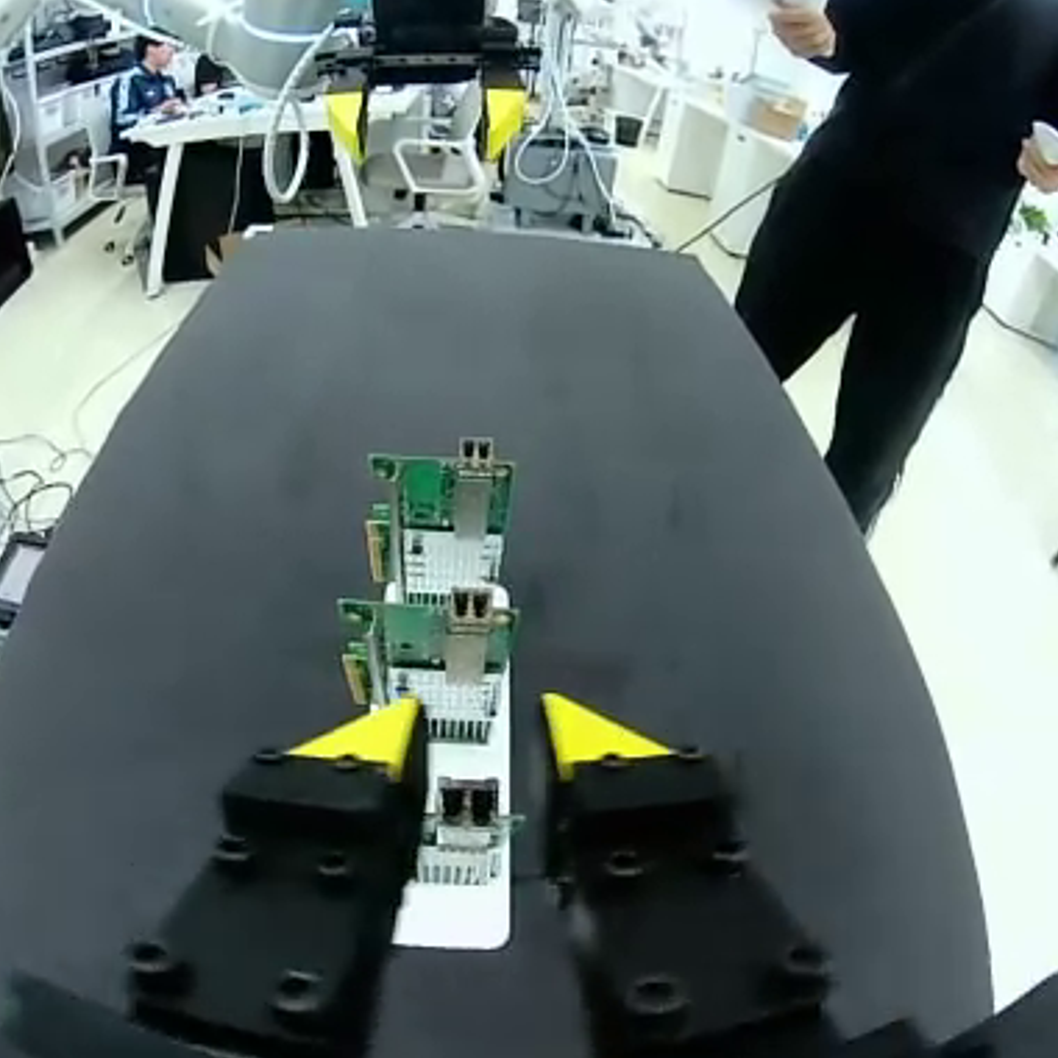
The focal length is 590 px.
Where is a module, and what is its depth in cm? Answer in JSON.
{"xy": [438, 530], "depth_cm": 28.2}
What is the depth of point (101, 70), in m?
2.415
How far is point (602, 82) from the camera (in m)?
4.571
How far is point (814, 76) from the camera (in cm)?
414.1
